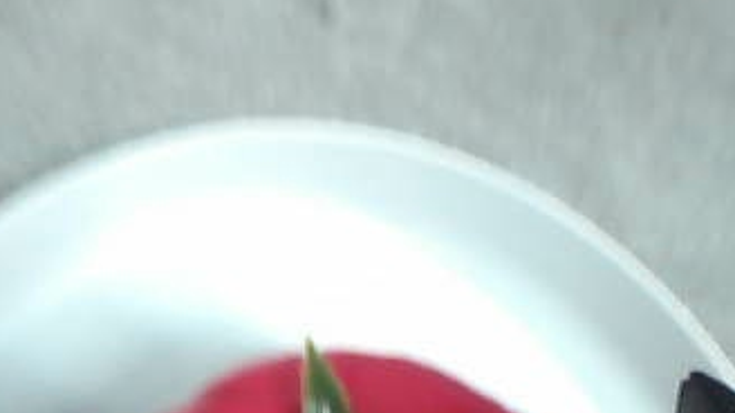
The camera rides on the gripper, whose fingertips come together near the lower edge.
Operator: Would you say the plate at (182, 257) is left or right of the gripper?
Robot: Looks like left.
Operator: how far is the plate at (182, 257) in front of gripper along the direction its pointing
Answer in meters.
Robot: That'd be 0.083 meters.
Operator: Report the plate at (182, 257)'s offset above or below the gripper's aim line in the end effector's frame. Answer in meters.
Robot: Move the gripper 0.020 meters down.
